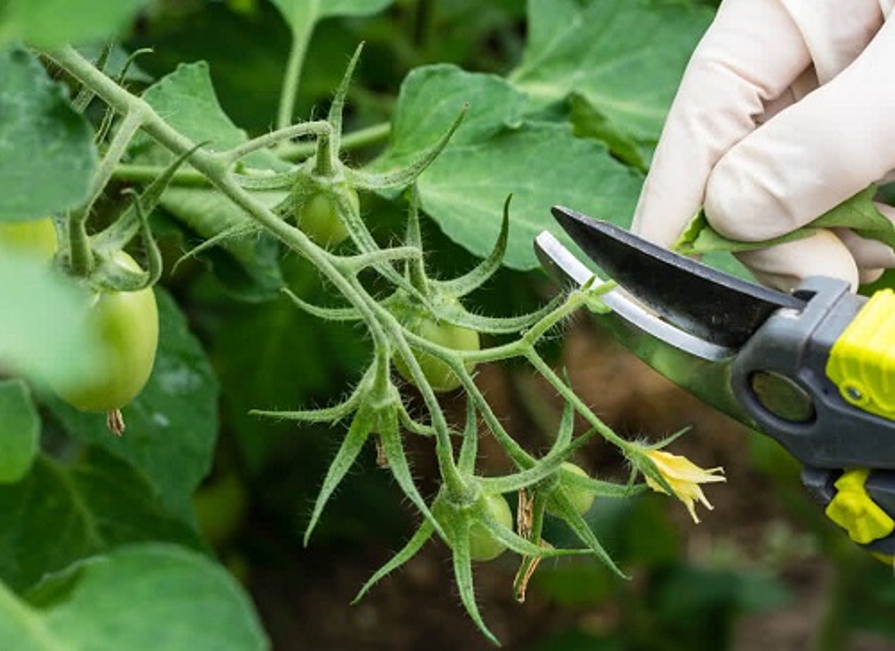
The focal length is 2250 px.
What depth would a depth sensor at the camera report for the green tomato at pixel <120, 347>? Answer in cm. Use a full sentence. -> The green tomato at pixel <120, 347> sits 45 cm from the camera.
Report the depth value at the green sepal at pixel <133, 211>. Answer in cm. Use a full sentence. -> Seen from the camera, the green sepal at pixel <133, 211> lies at a depth of 44 cm.
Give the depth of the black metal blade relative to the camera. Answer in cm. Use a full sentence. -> Seen from the camera, the black metal blade lies at a depth of 49 cm.
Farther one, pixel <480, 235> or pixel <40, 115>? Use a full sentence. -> Of pixel <480, 235> and pixel <40, 115>, the more distant from the viewpoint is pixel <480, 235>.
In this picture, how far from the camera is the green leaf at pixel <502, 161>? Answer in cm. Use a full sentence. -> The range from the camera to the green leaf at pixel <502, 161> is 57 cm.
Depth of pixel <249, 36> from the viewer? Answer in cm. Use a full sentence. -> Pixel <249, 36> appears at a camera distance of 73 cm.
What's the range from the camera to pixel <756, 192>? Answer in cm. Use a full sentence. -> The camera sees pixel <756, 192> at a depth of 52 cm.
